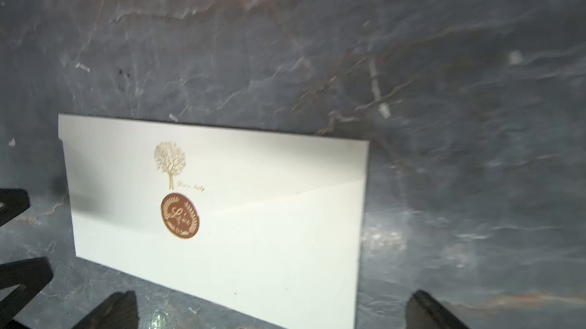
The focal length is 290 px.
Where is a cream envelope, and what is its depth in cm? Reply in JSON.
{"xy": [265, 255], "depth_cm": 16.8}
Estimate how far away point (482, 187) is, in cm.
12.0
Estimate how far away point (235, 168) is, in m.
0.164
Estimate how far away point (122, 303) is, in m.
0.087
